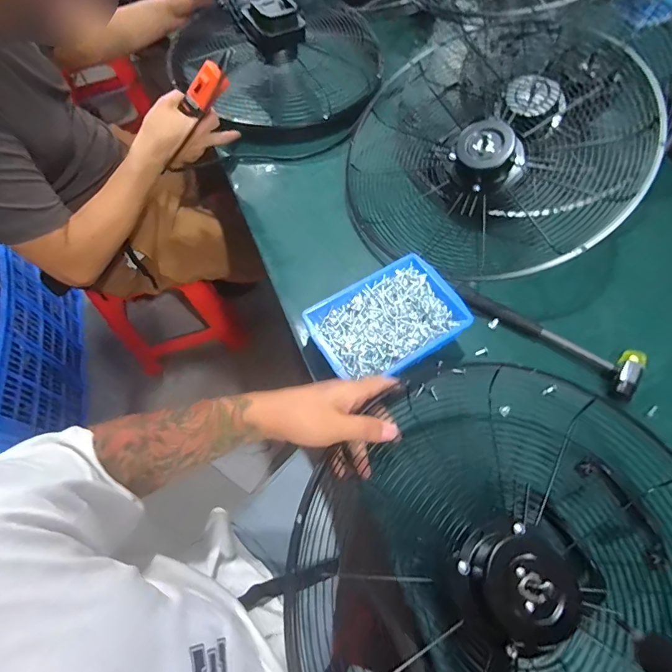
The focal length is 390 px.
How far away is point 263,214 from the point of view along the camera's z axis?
2.181ft

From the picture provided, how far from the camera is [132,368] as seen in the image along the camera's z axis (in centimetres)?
132.1

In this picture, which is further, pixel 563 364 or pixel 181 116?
pixel 181 116

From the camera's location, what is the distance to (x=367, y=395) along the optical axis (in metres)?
0.409

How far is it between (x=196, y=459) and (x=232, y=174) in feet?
1.698

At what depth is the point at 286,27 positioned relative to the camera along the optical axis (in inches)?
28.87

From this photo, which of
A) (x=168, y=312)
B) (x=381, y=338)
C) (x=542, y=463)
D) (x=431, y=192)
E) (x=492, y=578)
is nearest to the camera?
(x=492, y=578)

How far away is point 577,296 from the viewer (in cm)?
60.1

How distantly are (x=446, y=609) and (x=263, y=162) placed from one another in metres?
0.730

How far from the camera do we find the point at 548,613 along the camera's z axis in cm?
34.4

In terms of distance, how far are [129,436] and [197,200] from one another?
94.0 centimetres

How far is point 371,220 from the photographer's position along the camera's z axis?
2.190 ft

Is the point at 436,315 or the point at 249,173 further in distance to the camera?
the point at 249,173

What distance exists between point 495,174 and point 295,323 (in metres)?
0.400

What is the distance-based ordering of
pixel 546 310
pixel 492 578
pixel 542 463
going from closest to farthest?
pixel 492 578, pixel 542 463, pixel 546 310

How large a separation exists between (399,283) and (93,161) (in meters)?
0.651

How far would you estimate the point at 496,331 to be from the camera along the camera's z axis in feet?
1.872

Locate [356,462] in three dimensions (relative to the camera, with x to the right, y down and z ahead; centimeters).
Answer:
(2.2, 13.9, 42.4)

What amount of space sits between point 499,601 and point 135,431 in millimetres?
391

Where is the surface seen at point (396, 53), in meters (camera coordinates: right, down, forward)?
(0.145, -0.678, 0.927)

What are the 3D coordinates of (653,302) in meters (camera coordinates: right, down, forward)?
(0.497, -0.052, 0.604)

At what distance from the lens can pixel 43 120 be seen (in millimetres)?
650

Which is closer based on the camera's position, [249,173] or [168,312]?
[249,173]
